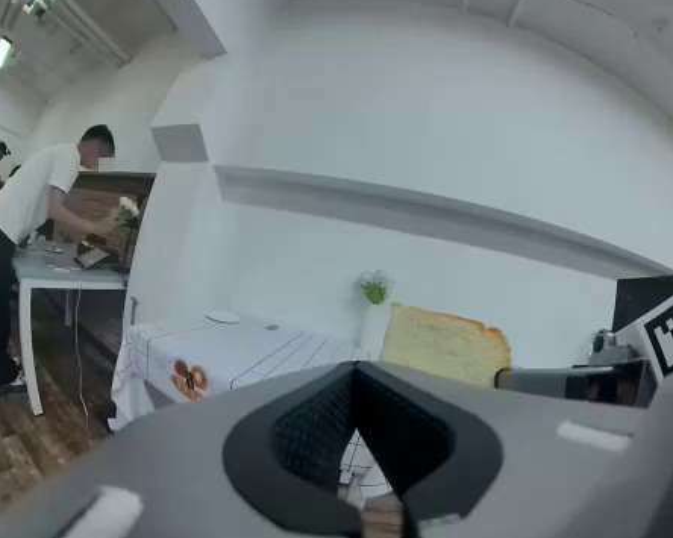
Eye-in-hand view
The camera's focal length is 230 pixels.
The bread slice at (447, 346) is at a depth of 20 cm.
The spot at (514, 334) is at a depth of 98 cm.
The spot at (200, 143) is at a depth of 101 cm.
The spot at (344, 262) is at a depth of 113 cm.
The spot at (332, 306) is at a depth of 113 cm.
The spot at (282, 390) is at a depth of 9 cm.
